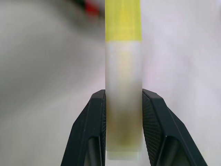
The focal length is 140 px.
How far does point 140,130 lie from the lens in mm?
85

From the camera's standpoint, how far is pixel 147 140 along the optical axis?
0.073 m

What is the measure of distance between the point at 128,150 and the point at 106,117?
0.084ft

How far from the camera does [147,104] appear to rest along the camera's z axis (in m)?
0.075

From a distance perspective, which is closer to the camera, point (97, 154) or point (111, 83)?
point (97, 154)

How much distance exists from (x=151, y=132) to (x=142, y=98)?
2.3 cm

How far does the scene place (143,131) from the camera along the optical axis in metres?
0.086

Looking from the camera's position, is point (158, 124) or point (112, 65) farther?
point (112, 65)

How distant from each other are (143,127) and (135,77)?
0.031 metres

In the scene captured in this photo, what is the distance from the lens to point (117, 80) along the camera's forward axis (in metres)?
0.086

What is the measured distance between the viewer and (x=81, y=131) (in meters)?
0.061

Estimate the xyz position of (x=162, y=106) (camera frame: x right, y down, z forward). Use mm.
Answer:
(27, 12, 69)

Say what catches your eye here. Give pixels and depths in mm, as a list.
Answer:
- highlighter (123, 62): 86 mm

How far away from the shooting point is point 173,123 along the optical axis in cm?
6.2

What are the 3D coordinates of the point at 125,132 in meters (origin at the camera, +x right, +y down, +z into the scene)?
(0.010, 0.031, 0.085)

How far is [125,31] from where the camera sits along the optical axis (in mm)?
87
